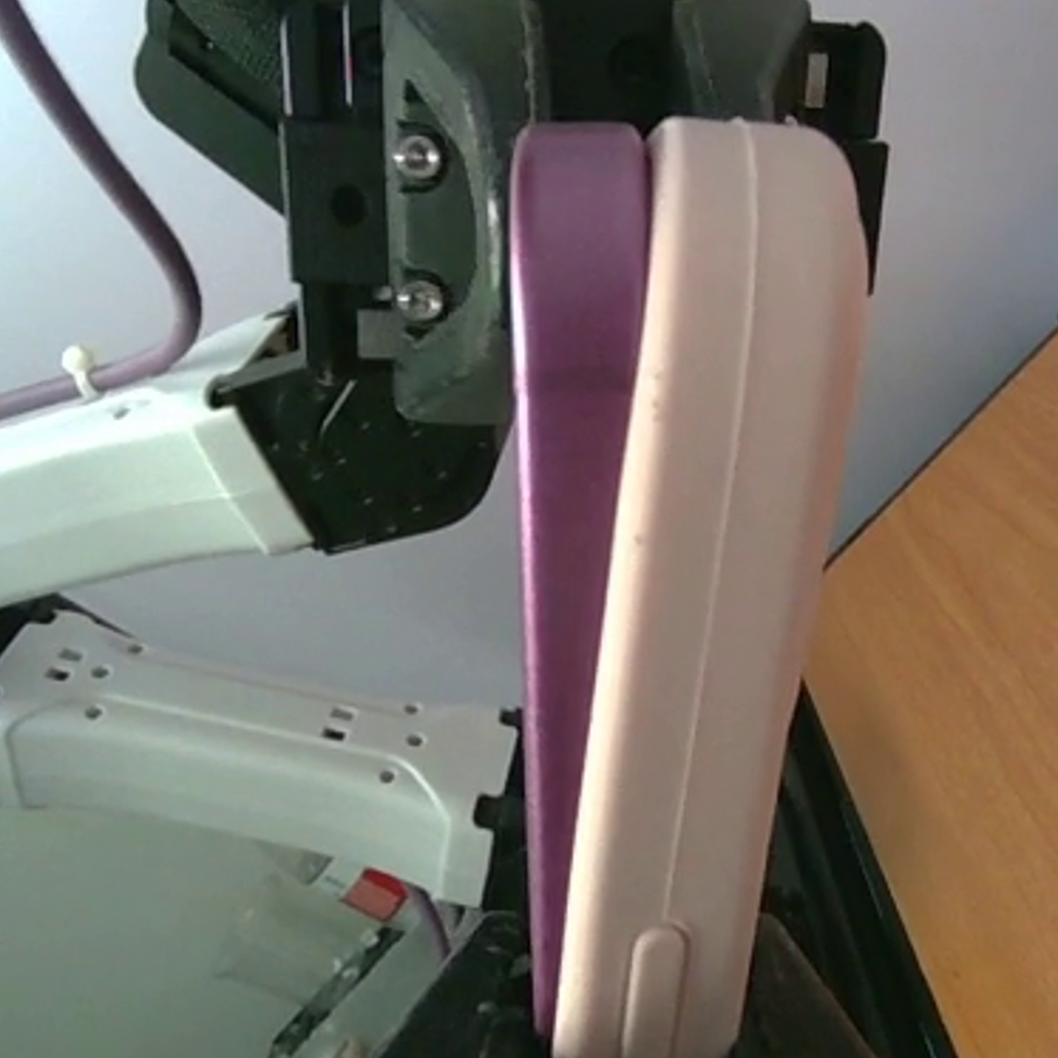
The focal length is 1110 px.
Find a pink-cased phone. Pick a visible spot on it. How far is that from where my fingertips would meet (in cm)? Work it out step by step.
Where the fingertips would meet: pixel (634, 951), depth ≈ 9.6 cm
Pink-cased phone: pixel (753, 307), depth ≈ 6.3 cm
Forward = object depth - fingertip depth = 6.3 - 9.6 = -3.3 cm
Right of the fingertips ≈ 0.6 cm
Down from the fingertips ≈ -4.8 cm
Straight-line distance = √(forward² + right² + down²) = √((-3.3)² + 0.6² + (-4.8)²) = 5.9 cm
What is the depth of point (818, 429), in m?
0.065
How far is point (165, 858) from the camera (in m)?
0.866
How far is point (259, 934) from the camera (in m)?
0.884
